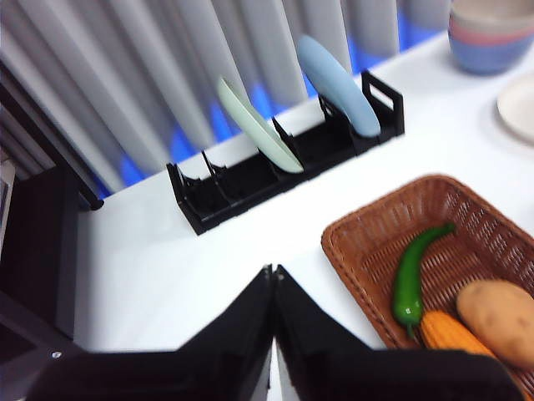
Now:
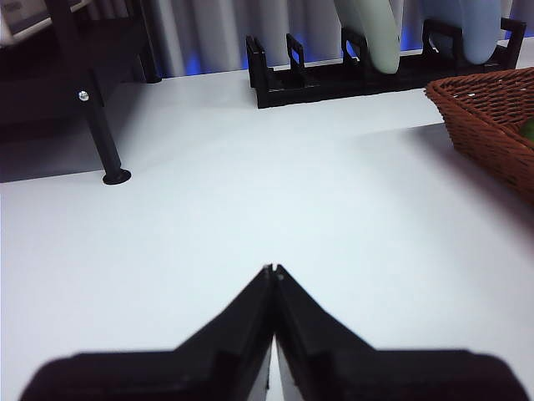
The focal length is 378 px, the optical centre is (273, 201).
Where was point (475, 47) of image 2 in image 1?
[362, 127]
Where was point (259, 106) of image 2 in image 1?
[197, 233]
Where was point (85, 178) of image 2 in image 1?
hidden
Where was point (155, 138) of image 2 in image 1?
[119, 302]
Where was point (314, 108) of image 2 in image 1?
[243, 220]
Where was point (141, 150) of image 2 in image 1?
[112, 325]
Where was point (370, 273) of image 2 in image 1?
out of view
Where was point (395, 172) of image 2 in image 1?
hidden
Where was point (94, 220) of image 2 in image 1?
out of view
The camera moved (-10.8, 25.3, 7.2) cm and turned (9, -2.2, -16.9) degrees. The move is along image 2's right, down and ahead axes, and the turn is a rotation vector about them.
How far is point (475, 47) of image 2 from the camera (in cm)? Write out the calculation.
In image 1: (362, 127)
Lens distortion: small
Corrected for the turn = (362, 127) rotated by (-9, 2.2, 16.9) degrees = (385, 217)
Shift in y = 217 - 47 = 170 px
Pixels from centre = 217 - 201 = 16 px
Depth = (focal length · move down - pixels from centre · move ahead) / shift = (378 · 25.3 - 16 · 7.2) / 170 = (9563.4 - 115.2) / 170 = 9448.2 / 170 = 55.6 cm
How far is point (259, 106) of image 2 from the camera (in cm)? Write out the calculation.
In image 1: (197, 233)
Lens distortion: small
Corrected for the turn = (197, 233) rotated by (-9, 2.2, 16.9) degrees = (196, 271)
Shift in y = 271 - 106 = 165 px
Pixels from centre = 271 - 201 = 70 px
Depth = (focal length · move down - pixels from centre · move ahead) / shift = (378 · 25.3 - 70 · 7.2) / 165 = (9563.4 - 504) / 165 = 9059.4 / 165 = 54.9 cm
